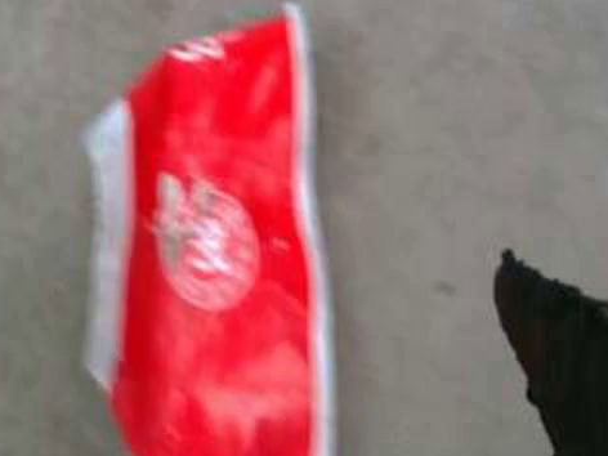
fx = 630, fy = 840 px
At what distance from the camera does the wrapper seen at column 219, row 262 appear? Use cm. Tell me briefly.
Close to 24.9 cm.
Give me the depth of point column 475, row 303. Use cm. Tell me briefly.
Looks like 26.8 cm.
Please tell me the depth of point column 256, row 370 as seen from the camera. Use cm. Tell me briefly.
24.1 cm from the camera.
